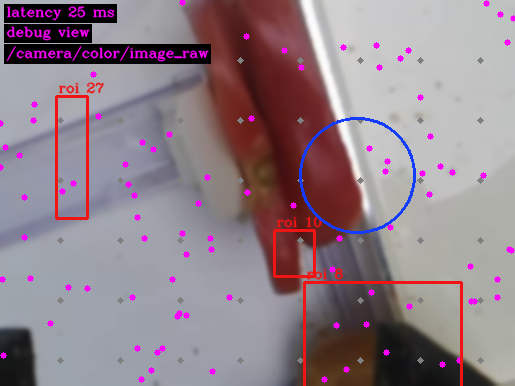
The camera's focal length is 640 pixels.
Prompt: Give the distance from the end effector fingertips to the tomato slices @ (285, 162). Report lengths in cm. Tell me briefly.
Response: 7.1cm away.

